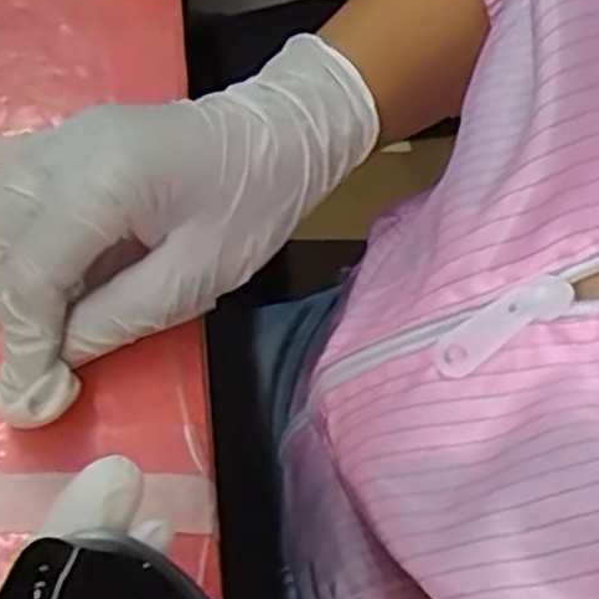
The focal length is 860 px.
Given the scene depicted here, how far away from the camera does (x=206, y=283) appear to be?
0.884ft

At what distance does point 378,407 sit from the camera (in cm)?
21.2

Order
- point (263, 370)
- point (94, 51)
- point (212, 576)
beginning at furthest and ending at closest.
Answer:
point (263, 370) → point (94, 51) → point (212, 576)

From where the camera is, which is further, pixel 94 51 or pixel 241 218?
pixel 94 51

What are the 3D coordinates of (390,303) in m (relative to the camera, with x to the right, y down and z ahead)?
(0.024, 0.001, 0.230)

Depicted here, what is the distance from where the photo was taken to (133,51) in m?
0.398

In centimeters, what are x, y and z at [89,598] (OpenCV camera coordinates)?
(-4.3, 6.1, 17.4)

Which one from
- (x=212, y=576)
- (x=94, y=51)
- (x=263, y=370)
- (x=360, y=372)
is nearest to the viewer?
(x=360, y=372)

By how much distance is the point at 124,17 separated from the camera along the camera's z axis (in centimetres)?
41.0

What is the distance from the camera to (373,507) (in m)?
0.201

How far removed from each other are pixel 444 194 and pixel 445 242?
1.08 inches

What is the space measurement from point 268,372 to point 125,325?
0.690 feet

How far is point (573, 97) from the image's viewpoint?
0.199 metres

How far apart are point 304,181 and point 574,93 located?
0.345 feet

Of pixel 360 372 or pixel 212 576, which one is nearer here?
pixel 360 372

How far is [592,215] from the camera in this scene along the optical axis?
0.202 m

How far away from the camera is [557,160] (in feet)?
0.647

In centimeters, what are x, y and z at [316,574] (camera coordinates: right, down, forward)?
(0.7, 10.6, 32.9)

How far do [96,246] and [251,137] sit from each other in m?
0.060

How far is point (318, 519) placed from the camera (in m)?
0.327

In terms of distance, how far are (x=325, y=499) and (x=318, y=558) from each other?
24mm

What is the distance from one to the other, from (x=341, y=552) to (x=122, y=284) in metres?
0.126
